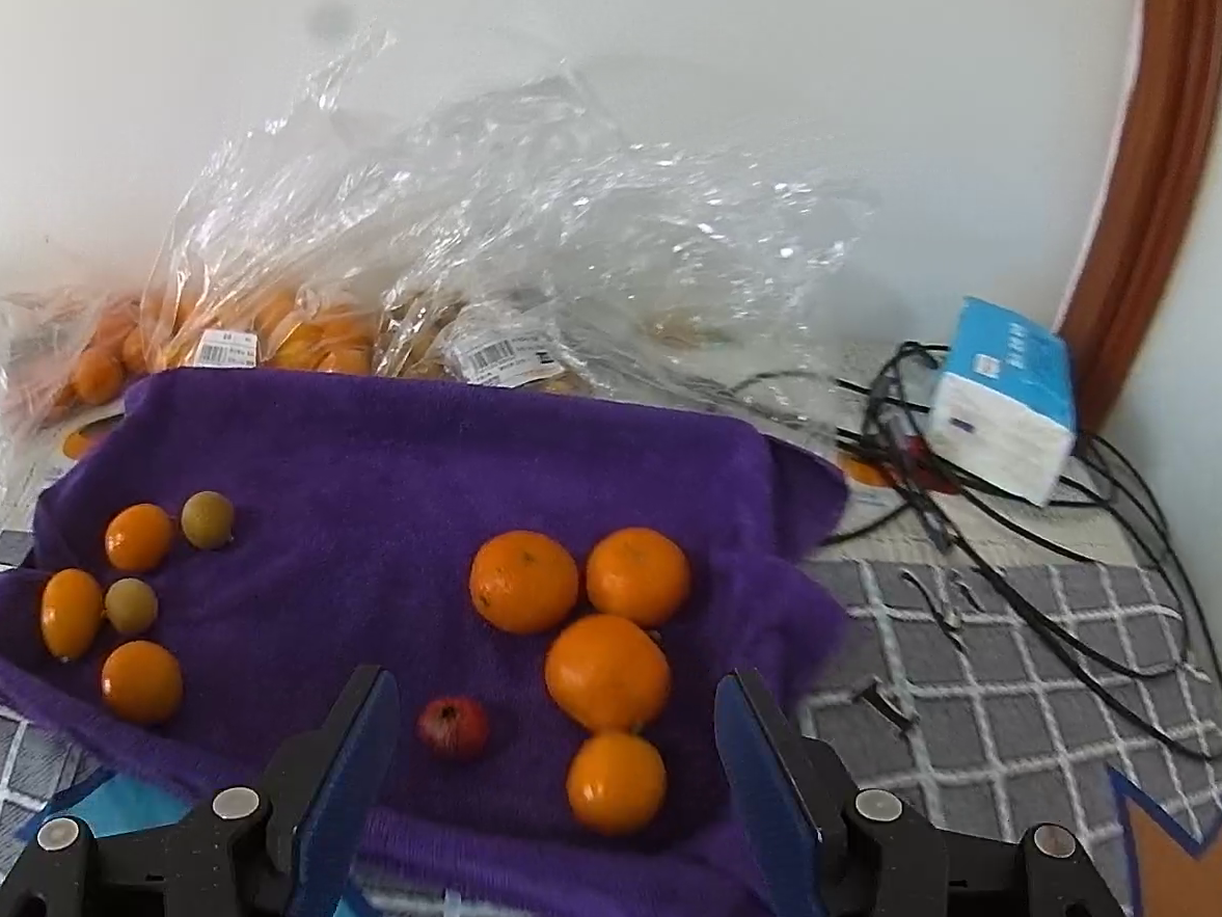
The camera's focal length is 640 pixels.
Real-world size, the blue-and-white box seen at (1002,405) vs the small red fruit seen at (454,728): the larger one is the blue-and-white box.
To reach the purple towel seen at (368,489), the blue-and-white box seen at (1002,405) would have to move horizontally in the image, toward the left.
To place the small red fruit seen at (454,728) at the blue-and-white box seen at (1002,405), the robot would have to move it horizontally to the right in the image.
Pushing the small red fruit seen at (454,728) to the purple towel seen at (368,489) moves it, in depth from the camera, farther
the on-screen vertical direction for getting the small red fruit seen at (454,728) to the purple towel seen at (368,489) is up
Vertical direction in the photo, the blue-and-white box seen at (1002,405) to the small red fruit seen at (454,728): down.
